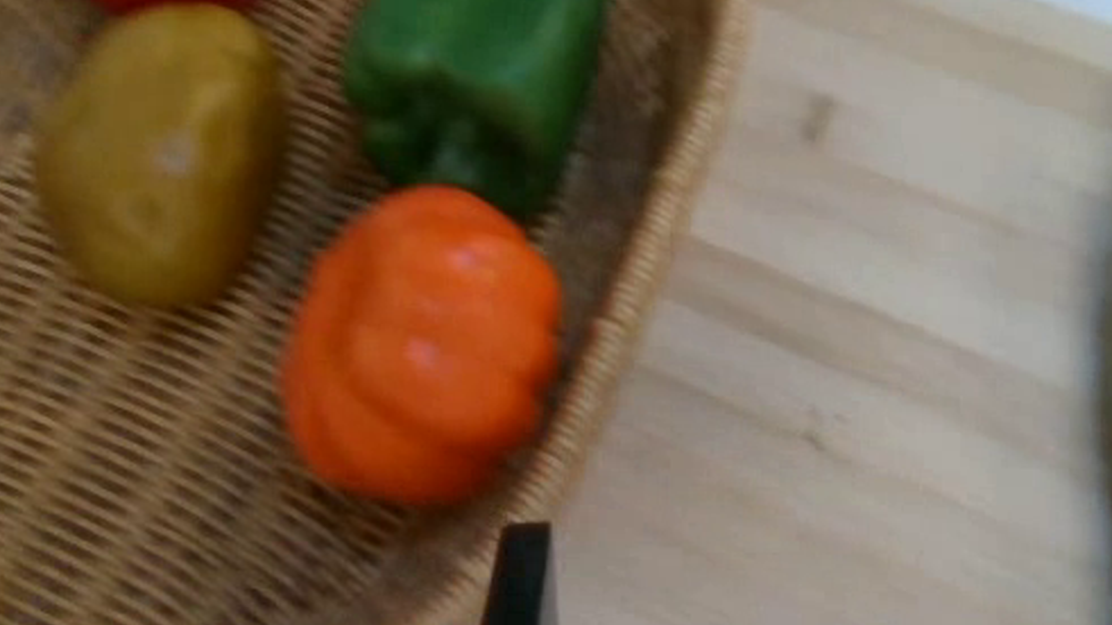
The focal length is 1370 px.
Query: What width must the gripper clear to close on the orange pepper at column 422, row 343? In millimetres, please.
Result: 69 millimetres
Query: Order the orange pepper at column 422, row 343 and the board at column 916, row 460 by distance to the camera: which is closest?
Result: the orange pepper
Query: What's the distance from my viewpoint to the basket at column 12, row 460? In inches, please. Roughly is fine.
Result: 15 inches
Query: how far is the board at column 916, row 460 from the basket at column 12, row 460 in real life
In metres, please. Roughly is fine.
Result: 0.26 metres
